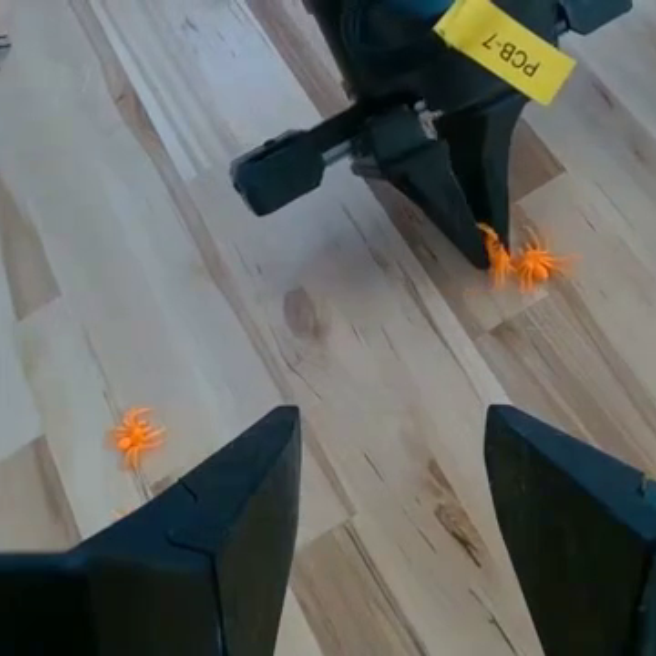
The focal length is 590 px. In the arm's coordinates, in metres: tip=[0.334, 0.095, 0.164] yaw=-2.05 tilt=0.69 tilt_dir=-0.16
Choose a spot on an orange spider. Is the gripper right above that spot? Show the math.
Orange spider: pixel (135, 436)
Going straight down, the gripper lands at: (464, 473)
Gap right in the picture ≈ -0.168 m
Gap up in the picture ≈ 0.021 m
Picture right, in the arm's axes = (cos(yaw), sin(yaw)) = (cos(-2.05), sin(-2.05)) = (-0.461, -0.887)
Picture up, in the arm's axes = (-sin(yaw), cos(yaw)) = (0.887, -0.461)
Move = gap right * picture right + gap up * picture up = -0.168 * (-0.461, -0.887) + 0.021 * (0.887, -0.461) = (0.096, 0.139) m
New position = tip + move = (0.334, 0.095) + (0.096, 0.139) = (0.430, 0.234) m
Length of the move = sqrt(0.096^2 + 0.139^2) = 0.169 m
Lined up (within 0.02 m)? 0.169 >= 0.02, so no
